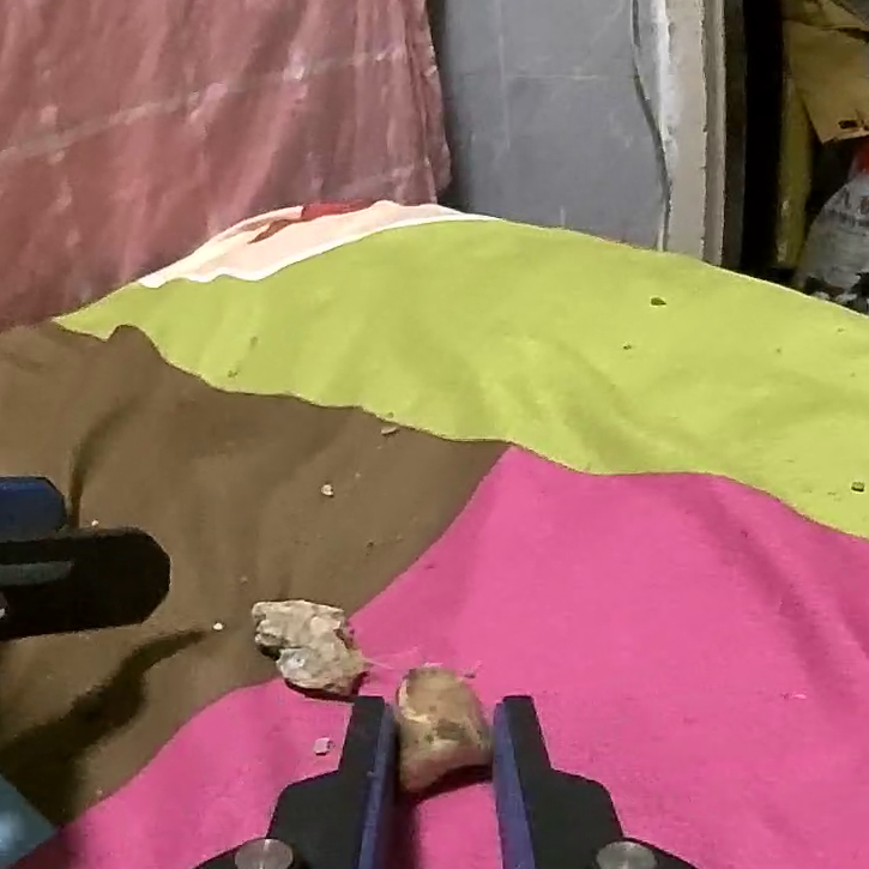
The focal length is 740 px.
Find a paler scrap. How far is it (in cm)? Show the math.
Location: (308, 645)
Opposite edges: (299, 689), (314, 603)
Size in the image = sqrt((314 - 299)^2 + (689 - 603)^2) = 87 px
Real size ≈ 1.7 cm
Depth = focal length * real size / size in the image = 740 * 1.7 / 87 = 14.5 cm
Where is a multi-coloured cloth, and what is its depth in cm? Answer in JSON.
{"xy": [798, 638], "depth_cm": 12.5}
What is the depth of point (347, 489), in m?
0.190
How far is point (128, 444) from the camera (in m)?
0.219
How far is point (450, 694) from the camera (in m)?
0.123
